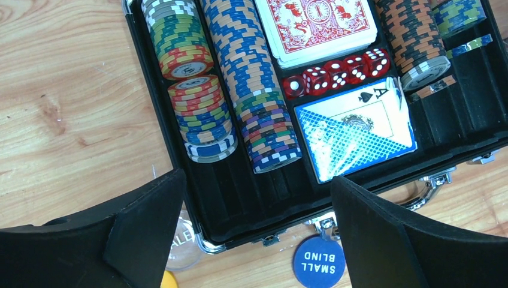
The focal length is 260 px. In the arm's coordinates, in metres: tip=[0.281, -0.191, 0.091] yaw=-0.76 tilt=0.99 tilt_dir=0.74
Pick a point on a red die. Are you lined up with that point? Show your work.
Red die: pixel (316, 77)
Spot straight below the gripper: (250, 177)
Error right in the image ≈ 0.050 m
Error up in the image ≈ 0.081 m
Image right, in the arm's axes = (cos(yaw), sin(yaw)) = (cos(-0.76), sin(-0.76)) = (0.725, -0.689)
Image up, in the arm's axes = (-sin(yaw), cos(yaw)) = (0.689, 0.725)
Move = error right × image right + error up × image up = 0.050 × (0.725, -0.689) + 0.081 × (0.689, 0.725) = (0.092, 0.024) m
New position = tip + move = (0.281, -0.191) + (0.092, 0.024) = (0.373, -0.167) m
Distance to move = √(0.092² + 0.024²) = 0.095 m
Lined up (within 0.02 m)? 0.095 ≥ 0.02, so no
